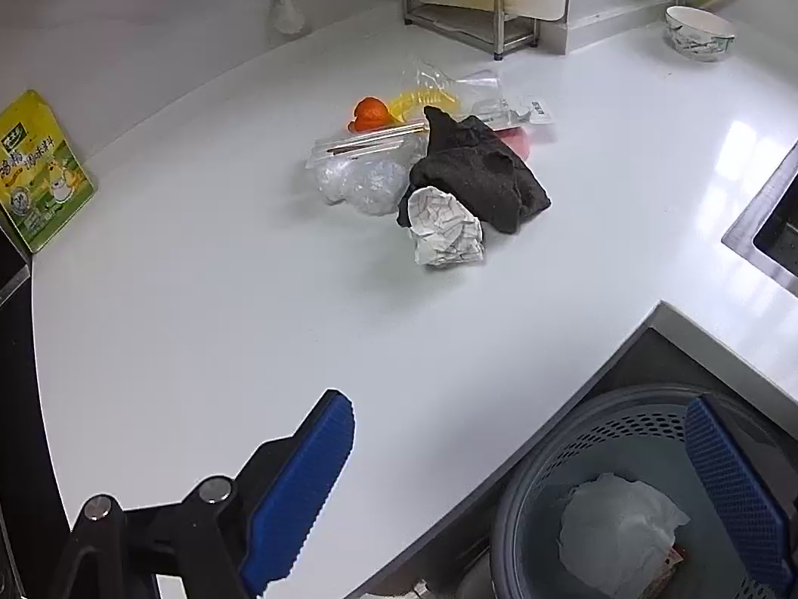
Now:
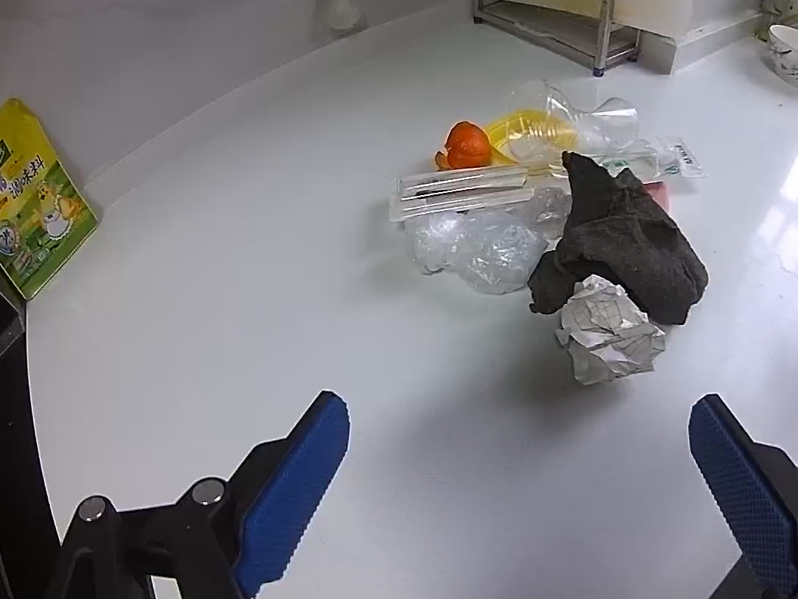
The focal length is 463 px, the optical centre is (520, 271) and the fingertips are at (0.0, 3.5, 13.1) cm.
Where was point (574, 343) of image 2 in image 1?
[415, 235]
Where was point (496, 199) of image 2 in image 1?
[383, 147]
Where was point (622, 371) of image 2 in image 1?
[446, 252]
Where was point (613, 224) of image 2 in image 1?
[453, 153]
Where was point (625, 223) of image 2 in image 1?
[463, 153]
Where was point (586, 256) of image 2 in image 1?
[428, 175]
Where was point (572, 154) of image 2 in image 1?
[429, 107]
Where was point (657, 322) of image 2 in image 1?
[488, 225]
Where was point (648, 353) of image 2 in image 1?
[465, 237]
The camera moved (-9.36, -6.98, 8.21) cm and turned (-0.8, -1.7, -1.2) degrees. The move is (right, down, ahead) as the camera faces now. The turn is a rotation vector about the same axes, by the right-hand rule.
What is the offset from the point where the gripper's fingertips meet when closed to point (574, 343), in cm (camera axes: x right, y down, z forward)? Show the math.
In image 1: (415, 235)
Lens distortion: small
Corrected for the turn = (415, 235) rotated by (0.8, 1.7, 1.2) degrees = (430, 227)
Parallax in x = 430 - 574 = -144 px
Pixels from centre = 430 - 520 = -90 px
Depth = (focal length × move right - pixels from centre × move ahead) / parallax = (463 × (-9.36) - (-90) × 8.21) / (-144) = (-4333.68 - (-738.9)) / (-144) = -3594.78 / (-144) = 25.0 cm
Right of the camera = (x - centre x) × depth / focal length = (574 - 520) × 25.0 / 463 = 2.9 cm
Down from the camera = (y - centre y) × depth / focal length = (343 - 271) × 25.0 / 463 = 3.9 cm
From the fingertips = (right, down, depth) - fingertips = (2.9, 3.9, 25.0) - (0.0, 3.5, 13.1) = (2.9, 0.4, 11.9) cm
Between the fingers? no
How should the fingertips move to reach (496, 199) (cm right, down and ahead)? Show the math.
In image 1: (383, 147)
Lens distortion: too large to triangulate
Depth ≈ 31.1 cm
Right of the camera = (x - centre x) × depth / focal length = (496 - 520) × 31.1 / 463 = -1.6 cm
Down from the camera = (y - centre y) × depth / focal length = (199 - 271) × 31.1 / 463 = -4.8 cm
From the fingertips = (right, down, depth) - fingertips = (-1.6, -4.8, 31.1) - (0.0, 3.5, 13.1) = (-1.6, -8.3, 18.0) cm
Between the fingers? no
